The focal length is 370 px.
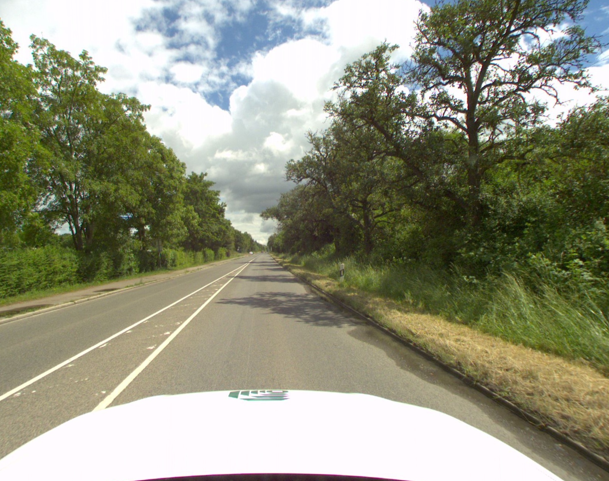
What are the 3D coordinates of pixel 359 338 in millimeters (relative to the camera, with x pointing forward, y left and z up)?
(6648, -908, -1712)

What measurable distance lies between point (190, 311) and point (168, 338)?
3.13 meters

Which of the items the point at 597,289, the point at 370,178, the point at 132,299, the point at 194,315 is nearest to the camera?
the point at 597,289

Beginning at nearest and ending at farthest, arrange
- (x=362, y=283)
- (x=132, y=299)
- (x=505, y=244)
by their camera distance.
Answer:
(x=505, y=244) < (x=132, y=299) < (x=362, y=283)

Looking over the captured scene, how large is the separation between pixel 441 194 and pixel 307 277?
28.0ft

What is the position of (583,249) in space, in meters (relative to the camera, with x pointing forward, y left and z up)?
(8.19, -5.44, -0.19)

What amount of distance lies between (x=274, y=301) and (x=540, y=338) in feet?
22.6

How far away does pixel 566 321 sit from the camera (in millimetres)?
6248

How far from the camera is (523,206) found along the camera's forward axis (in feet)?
37.4

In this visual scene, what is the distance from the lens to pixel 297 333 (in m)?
6.95

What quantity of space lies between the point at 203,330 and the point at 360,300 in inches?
173

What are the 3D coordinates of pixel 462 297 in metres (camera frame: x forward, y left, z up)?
(9.44, -3.71, -1.37)

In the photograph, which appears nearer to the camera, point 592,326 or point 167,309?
point 592,326

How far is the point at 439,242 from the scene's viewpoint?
1329 centimetres

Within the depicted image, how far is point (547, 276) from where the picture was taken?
825 cm

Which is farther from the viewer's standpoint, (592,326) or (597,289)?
(597,289)

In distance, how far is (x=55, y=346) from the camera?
19.2 feet

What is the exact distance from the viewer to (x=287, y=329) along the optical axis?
288 inches

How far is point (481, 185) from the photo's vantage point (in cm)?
1141

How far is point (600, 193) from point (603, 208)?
0.49m

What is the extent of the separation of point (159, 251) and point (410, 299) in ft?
92.3

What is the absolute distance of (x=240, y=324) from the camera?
25.3 ft

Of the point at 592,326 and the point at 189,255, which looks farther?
the point at 189,255
